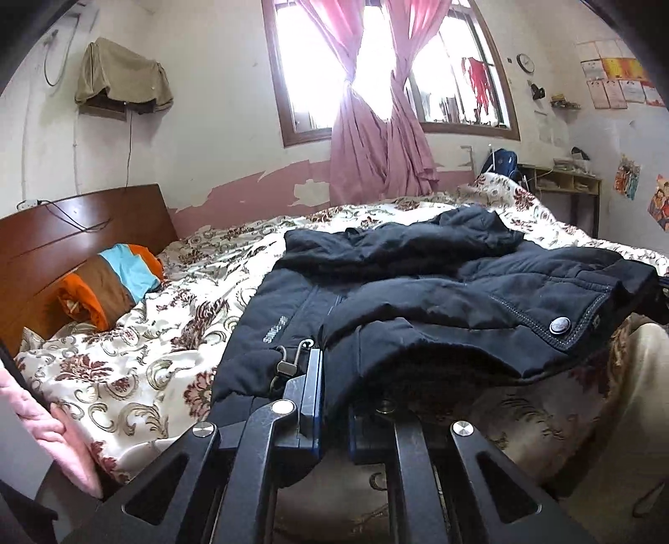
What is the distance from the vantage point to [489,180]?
122.6 cm

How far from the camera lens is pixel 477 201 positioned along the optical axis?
1.27m

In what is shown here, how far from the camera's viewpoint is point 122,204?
942 mm

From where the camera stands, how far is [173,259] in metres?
1.17

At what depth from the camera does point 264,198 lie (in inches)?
58.74

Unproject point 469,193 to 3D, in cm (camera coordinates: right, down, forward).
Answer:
(84.0, -59.4, 131.1)

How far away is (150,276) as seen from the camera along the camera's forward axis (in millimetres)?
857

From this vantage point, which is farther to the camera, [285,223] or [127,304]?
[285,223]

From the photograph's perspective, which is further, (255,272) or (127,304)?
(127,304)

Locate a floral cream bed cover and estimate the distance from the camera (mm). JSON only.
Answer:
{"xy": [138, 376], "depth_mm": 302}

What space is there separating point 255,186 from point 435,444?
1.64 m

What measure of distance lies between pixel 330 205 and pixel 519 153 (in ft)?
5.13

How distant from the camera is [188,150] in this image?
1306mm

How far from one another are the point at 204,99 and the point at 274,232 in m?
1.10

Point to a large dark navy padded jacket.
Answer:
[440,293]

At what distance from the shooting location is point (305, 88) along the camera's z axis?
126.1cm

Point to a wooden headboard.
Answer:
[62, 233]

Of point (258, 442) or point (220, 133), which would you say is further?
point (220, 133)

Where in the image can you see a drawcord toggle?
(286, 368)

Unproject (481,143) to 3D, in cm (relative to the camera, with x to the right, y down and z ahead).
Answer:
(107.2, -105.3, 137.5)

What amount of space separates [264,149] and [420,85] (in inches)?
45.02
